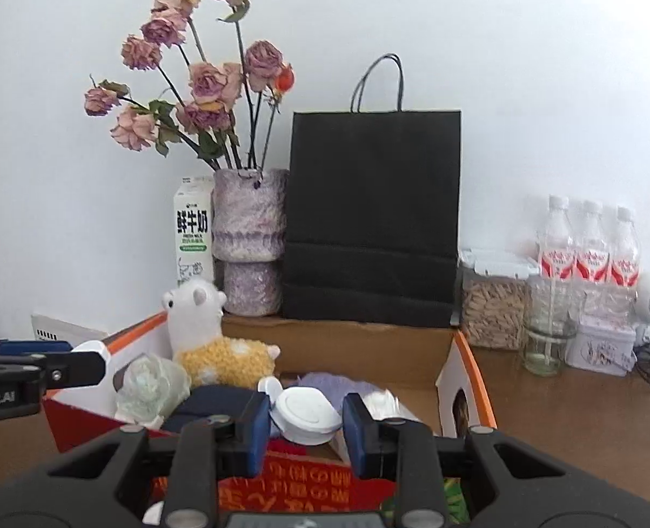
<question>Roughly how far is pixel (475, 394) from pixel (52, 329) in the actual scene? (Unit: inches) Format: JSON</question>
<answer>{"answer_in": 48.3}</answer>
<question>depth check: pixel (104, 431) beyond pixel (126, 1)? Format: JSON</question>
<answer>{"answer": false}</answer>
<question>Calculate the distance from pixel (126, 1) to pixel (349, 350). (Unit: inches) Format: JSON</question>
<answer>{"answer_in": 37.8}</answer>
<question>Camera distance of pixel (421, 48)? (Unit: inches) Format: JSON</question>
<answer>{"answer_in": 23.0}</answer>
